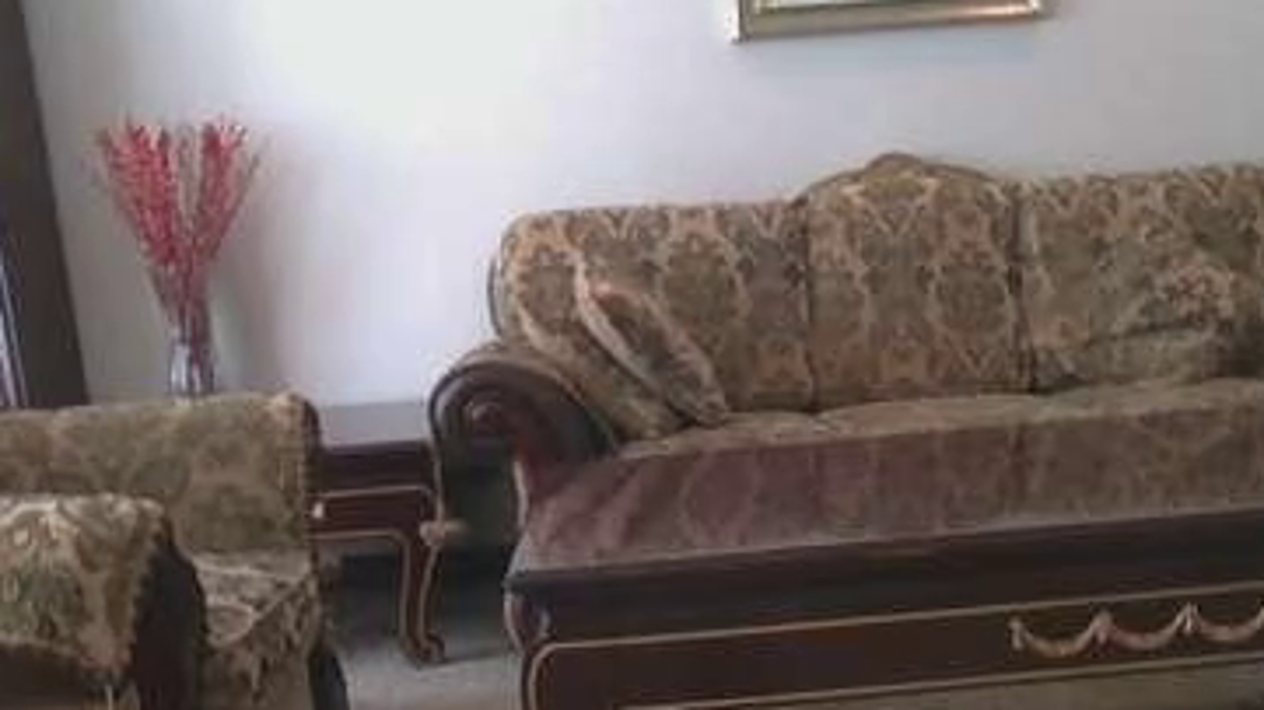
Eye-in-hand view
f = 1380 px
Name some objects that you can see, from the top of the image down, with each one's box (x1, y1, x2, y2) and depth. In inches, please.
1. vase with red flowers: [95, 119, 259, 395]; 136.0 in
2. wooden side table: [315, 402, 462, 665]; 114.7 in

